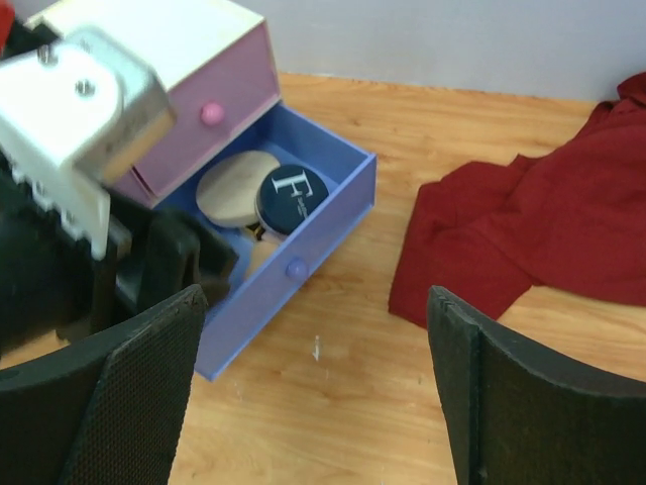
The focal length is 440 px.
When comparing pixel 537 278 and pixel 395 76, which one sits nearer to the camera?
pixel 537 278

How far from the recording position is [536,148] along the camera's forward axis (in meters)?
0.554

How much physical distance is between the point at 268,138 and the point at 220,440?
0.309m

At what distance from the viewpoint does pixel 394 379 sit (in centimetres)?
42.6

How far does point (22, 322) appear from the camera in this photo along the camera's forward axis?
173 millimetres

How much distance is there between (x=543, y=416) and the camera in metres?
0.065

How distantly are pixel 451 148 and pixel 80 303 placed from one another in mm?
489

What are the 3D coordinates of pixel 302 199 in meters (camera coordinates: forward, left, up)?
(0.382, 0.018, 0.038)

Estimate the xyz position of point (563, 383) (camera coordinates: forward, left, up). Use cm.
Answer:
(6.7, -3.8, -2.2)

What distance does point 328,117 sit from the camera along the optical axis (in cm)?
61.3

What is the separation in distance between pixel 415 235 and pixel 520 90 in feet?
0.976

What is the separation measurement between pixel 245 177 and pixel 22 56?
275 mm

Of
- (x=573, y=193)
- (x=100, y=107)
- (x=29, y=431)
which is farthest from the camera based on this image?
(x=573, y=193)

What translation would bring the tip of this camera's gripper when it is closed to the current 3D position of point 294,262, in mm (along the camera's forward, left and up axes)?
(206, 21, 3)

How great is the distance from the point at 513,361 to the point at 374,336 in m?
0.377

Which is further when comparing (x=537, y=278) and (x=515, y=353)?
(x=537, y=278)

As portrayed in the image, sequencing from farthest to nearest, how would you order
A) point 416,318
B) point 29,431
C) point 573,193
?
point 573,193, point 416,318, point 29,431

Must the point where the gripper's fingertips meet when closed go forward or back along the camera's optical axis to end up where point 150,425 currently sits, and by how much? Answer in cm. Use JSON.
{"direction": "back", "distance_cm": 4.5}

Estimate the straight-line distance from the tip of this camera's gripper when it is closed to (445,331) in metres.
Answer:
0.046

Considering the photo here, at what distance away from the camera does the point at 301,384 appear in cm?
43.3

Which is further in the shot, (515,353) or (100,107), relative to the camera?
(100,107)

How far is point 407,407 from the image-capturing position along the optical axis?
16.21 inches

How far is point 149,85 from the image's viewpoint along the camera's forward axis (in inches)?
5.87

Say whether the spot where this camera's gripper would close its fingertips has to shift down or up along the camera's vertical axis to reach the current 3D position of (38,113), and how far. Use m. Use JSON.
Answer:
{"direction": "up", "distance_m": 0.060}

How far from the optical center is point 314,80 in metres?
0.655

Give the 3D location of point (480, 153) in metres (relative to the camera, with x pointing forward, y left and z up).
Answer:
(0.557, -0.205, 0.116)

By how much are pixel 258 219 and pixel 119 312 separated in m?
0.198
